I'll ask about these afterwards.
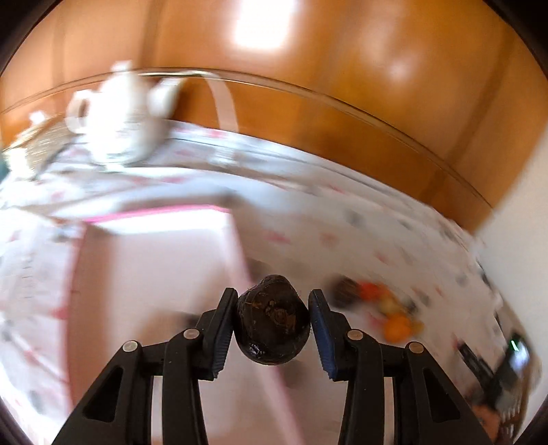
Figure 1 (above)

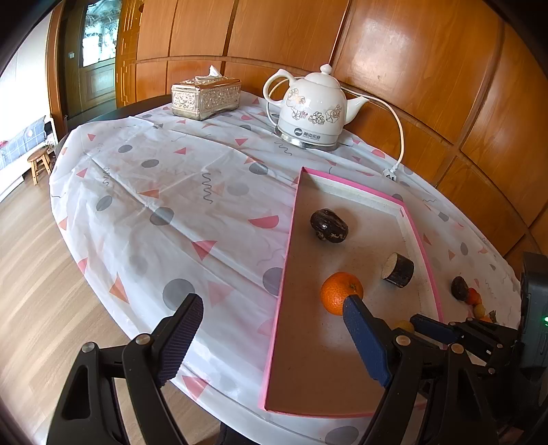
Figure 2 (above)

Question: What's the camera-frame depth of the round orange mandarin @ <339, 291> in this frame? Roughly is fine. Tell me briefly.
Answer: Maybe 16cm.

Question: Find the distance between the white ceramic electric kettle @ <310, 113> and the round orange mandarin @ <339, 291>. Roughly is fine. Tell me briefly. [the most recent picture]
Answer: About 36cm, straight-line.

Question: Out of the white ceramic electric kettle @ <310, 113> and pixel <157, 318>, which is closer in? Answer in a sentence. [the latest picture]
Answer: Pixel <157, 318> is nearer the lens.

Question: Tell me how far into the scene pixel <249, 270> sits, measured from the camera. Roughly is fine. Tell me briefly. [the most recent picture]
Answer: About 20cm from the camera.

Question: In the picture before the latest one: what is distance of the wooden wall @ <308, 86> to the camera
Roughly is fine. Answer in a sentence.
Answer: It's about 32cm away.

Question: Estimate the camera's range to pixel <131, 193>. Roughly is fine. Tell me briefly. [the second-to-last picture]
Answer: 24cm.

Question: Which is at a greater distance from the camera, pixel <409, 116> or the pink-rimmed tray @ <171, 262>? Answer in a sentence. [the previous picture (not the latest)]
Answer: Pixel <409, 116> is deeper.

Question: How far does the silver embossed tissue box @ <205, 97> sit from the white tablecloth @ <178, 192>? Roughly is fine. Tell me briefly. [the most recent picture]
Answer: Roughly 32cm.

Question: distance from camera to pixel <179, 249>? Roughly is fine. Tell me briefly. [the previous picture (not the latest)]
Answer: Around 23cm.

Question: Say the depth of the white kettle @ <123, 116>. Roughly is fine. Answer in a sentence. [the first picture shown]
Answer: Its depth is about 23cm.

